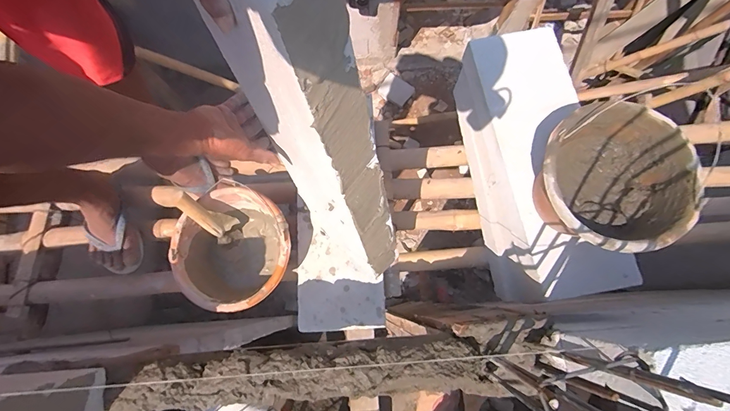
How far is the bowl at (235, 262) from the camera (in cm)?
85.0
